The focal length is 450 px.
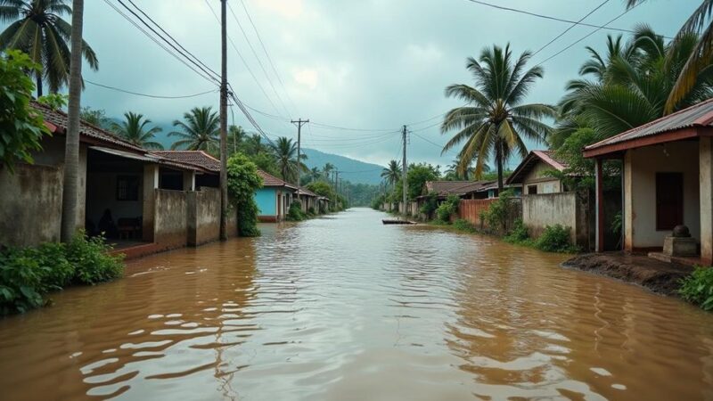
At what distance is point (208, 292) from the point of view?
784 centimetres

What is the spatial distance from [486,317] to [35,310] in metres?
6.36

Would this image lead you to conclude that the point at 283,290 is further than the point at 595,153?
No

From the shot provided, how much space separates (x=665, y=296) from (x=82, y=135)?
11989mm

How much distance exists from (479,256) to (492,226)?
9.46m

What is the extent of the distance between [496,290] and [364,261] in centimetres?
459

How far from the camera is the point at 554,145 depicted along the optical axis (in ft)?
69.2

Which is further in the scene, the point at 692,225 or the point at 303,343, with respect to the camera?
the point at 692,225

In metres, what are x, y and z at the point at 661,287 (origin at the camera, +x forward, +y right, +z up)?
(8.04, 5.51, -1.57)

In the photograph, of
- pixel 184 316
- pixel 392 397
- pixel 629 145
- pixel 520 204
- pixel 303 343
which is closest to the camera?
pixel 392 397

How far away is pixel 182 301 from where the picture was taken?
7.12 metres

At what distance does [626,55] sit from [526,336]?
892 inches

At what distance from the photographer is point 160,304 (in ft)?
22.7

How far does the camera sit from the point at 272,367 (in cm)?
426

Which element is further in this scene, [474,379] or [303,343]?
[303,343]

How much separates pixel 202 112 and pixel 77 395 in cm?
4162

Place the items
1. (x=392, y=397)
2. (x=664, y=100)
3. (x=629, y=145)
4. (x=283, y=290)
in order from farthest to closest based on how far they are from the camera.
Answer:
(x=664, y=100), (x=629, y=145), (x=283, y=290), (x=392, y=397)

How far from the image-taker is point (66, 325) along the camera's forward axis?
5.62m

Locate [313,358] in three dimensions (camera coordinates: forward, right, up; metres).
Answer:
(4.51, -0.44, -1.60)

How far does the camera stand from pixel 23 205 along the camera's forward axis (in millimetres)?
7598

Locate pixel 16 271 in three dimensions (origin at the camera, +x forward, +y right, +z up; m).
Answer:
(6.20, -4.73, -0.99)

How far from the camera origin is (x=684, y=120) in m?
9.20

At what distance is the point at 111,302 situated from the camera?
697 cm
